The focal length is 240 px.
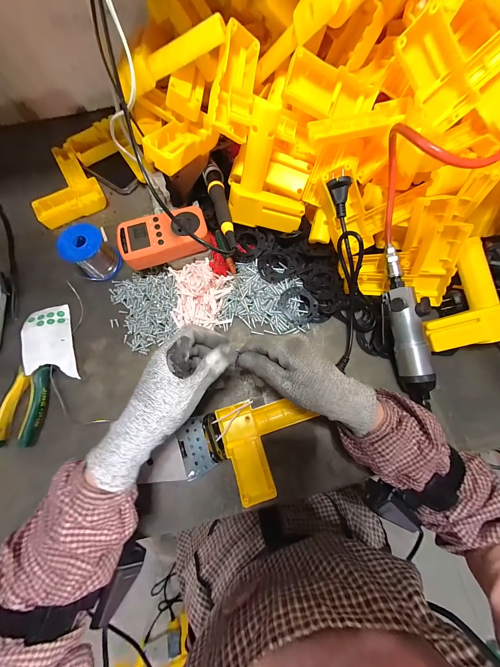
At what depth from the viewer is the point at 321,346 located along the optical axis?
36.7cm

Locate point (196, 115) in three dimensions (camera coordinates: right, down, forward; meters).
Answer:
(-0.074, -0.298, 0.331)

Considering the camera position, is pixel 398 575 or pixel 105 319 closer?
pixel 398 575

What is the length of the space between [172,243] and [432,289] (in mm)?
402

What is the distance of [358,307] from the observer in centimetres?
37.4

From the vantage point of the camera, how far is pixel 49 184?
1.597 feet

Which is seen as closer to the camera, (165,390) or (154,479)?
(165,390)

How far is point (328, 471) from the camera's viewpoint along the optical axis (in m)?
0.316

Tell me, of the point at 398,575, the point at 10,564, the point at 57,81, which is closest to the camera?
the point at 10,564

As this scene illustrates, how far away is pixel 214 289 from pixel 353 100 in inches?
12.38

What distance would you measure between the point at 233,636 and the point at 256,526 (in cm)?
19.9

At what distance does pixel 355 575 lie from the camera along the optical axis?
0.747 feet

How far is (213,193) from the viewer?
0.354m

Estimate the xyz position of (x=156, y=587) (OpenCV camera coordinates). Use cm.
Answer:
(-34.2, 93.6, 88.9)

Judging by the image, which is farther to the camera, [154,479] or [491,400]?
[491,400]

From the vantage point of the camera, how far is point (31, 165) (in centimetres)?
48.5

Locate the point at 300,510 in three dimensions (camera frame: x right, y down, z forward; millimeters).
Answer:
(87, 308, 420)

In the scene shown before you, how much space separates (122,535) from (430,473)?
1.038ft

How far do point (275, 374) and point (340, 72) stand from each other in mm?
380

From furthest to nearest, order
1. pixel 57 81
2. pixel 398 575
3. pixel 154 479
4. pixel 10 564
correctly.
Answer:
pixel 57 81, pixel 154 479, pixel 398 575, pixel 10 564

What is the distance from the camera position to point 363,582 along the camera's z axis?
219mm

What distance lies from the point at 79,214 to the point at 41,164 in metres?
0.172

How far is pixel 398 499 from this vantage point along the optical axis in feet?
0.904
